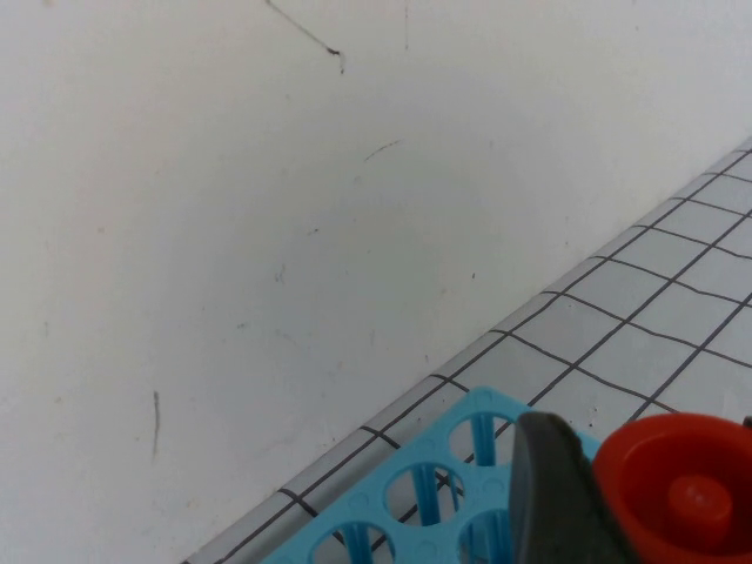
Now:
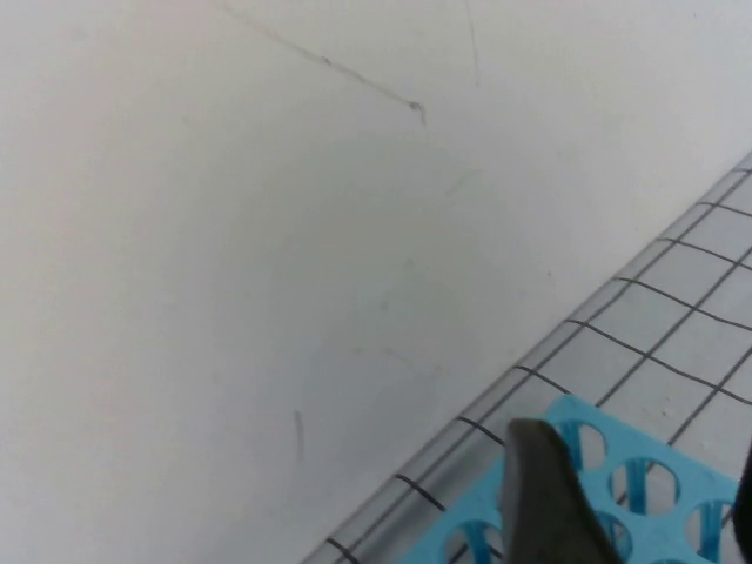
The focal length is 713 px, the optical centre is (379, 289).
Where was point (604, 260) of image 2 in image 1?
[531, 267]
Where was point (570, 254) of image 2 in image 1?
[494, 252]
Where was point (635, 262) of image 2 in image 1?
[565, 277]
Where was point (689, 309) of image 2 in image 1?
[619, 322]
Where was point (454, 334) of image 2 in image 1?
[358, 322]
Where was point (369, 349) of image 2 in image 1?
[252, 322]
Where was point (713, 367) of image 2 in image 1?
[644, 378]
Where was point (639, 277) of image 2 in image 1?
[568, 291]
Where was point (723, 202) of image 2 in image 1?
[657, 225]
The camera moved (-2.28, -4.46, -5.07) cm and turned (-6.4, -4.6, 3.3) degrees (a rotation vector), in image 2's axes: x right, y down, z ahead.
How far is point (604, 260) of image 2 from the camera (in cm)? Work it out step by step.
Same point in image 1: (531, 267)
Lens distortion: small
Corrected for the turn = (531, 267) rotated by (6.4, 4.6, -3.3) degrees = (590, 175)
Parallax in y = 175 − 260 = -85 px
Pixels from centre = 175 − 289 = -114 px
Depth = (focal length × move down − pixels from centre × move ahead) ÷ parallax = (713 × (-4.46) − (-114) × (-5.07)) ÷ (-85) = (-3179.98 − 577.98) ÷ (-85) = -3757.96 ÷ (-85) = 44.2 cm
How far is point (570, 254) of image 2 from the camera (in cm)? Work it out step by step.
Same point in image 1: (494, 252)
Lens distortion: small
Corrected for the turn = (494, 252) rotated by (6.4, 4.6, -3.3) degrees = (551, 162)
Parallax in y = 162 − 254 = -92 px
Pixels from centre = 162 − 289 = -127 px
Depth = (focal length × move down − pixels from centre × move ahead) ÷ parallax = (713 × (-4.46) − (-127) × (-5.07)) ÷ (-92) = (-3179.98 − 643.89) ÷ (-92) = -3823.87 ÷ (-92) = 41.6 cm
